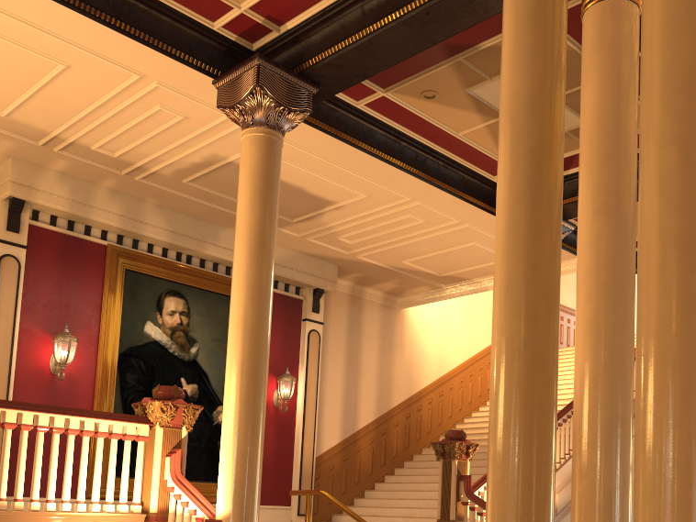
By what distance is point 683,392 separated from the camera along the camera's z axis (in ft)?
10.8

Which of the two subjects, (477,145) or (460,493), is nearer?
(477,145)

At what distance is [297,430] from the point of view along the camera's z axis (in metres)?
13.0

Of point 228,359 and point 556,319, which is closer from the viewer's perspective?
point 556,319

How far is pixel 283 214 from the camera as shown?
1175 cm

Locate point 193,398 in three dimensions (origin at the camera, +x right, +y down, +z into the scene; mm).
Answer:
(-2269, 2014, 11820)

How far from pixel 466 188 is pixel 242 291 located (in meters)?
3.87

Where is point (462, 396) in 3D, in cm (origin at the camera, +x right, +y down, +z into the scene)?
(240, 279, 1644)

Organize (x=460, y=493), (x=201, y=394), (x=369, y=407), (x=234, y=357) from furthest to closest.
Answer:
(x=369, y=407), (x=201, y=394), (x=460, y=493), (x=234, y=357)

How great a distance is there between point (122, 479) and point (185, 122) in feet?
13.3

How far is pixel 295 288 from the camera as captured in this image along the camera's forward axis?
13651mm

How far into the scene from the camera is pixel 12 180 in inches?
410

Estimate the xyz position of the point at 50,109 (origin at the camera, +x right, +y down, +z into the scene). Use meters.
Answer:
(-3.16, -1.53, 9.28)

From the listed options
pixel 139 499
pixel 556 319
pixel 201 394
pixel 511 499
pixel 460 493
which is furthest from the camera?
pixel 201 394

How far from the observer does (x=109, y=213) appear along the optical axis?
1120 centimetres

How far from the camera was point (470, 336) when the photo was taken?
16979mm

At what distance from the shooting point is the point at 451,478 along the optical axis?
395 inches

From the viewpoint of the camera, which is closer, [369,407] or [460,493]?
[460,493]

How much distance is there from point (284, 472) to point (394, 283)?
13.3 feet

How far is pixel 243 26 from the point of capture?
7373 mm

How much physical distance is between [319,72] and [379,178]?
124 inches

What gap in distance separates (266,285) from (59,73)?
3330mm

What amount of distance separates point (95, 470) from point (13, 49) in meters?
3.99
